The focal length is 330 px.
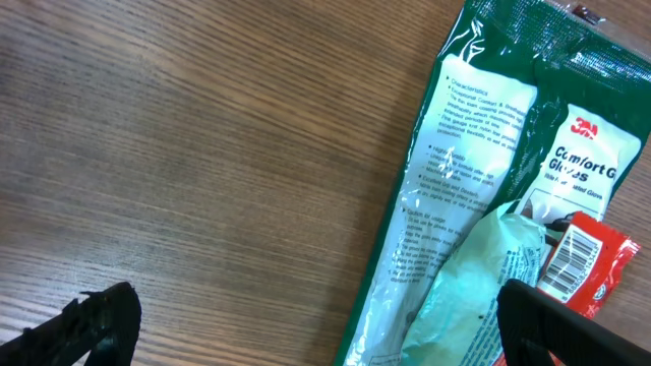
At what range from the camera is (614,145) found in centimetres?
17.7

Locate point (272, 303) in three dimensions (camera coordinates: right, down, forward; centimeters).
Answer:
(-2.9, 6.5, 17.8)

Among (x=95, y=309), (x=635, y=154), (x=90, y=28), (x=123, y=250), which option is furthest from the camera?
(x=635, y=154)

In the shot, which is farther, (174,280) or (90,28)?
(174,280)

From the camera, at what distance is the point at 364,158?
17.0 cm

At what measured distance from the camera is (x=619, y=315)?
8.79 inches

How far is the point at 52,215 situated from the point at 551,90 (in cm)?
24.9

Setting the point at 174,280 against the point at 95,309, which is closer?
the point at 95,309

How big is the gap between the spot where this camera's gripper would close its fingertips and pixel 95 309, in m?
0.056

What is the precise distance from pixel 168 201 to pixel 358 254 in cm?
10.1

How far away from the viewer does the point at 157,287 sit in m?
0.166

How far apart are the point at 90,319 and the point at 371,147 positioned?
133 millimetres

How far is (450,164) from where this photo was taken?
0.163 m

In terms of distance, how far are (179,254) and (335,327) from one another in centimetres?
9.4

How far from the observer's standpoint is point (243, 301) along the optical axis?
0.175m

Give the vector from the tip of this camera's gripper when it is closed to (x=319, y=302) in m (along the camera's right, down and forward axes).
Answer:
(-0.002, 0.032, 0.087)

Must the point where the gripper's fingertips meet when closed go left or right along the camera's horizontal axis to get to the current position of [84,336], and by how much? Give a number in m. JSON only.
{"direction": "left", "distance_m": 0.049}

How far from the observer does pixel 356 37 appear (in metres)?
0.158

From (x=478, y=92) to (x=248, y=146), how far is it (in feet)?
0.379

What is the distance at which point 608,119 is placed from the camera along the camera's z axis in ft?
0.572

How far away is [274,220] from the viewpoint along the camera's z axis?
0.169 metres

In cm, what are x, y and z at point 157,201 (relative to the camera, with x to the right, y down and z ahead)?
(-8.1, 0.9, 15.7)

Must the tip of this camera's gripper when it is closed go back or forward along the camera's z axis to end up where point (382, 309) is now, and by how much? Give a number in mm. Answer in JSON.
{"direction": "forward", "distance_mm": 74}

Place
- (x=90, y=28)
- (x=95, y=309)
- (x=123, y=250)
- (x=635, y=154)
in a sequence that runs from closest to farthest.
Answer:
1. (x=95, y=309)
2. (x=90, y=28)
3. (x=123, y=250)
4. (x=635, y=154)

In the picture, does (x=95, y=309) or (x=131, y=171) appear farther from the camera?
(x=131, y=171)

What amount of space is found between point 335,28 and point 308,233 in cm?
10.2

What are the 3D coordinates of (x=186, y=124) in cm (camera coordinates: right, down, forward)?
(-6.5, -2.7, 15.3)
